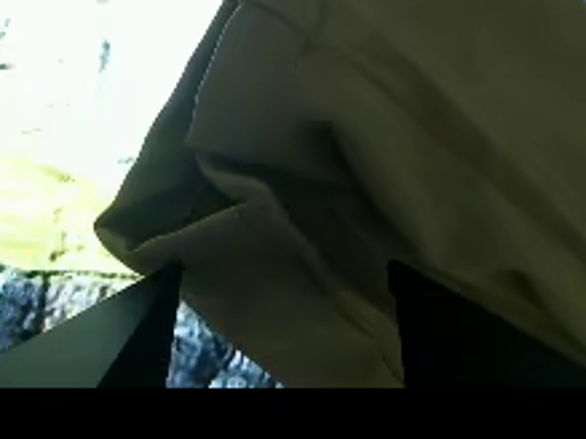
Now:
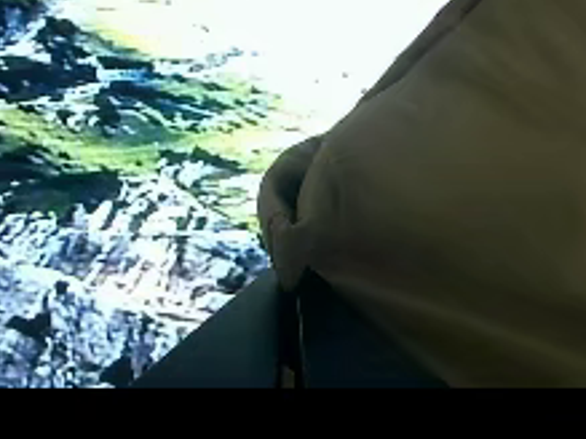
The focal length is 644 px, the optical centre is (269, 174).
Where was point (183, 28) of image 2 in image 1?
out of view
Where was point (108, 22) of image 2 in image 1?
out of view
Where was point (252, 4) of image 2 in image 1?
out of view
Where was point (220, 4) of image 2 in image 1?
out of view
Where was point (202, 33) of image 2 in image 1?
out of view
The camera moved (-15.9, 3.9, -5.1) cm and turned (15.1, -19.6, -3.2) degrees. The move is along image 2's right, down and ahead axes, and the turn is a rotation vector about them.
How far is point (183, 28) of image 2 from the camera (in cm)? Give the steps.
Same point in image 1: out of view, so can't triangulate
Depth ≈ 25.4 cm
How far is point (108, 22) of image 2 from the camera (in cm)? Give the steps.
Same point in image 1: out of view, so can't triangulate
Depth ≈ 25.4 cm
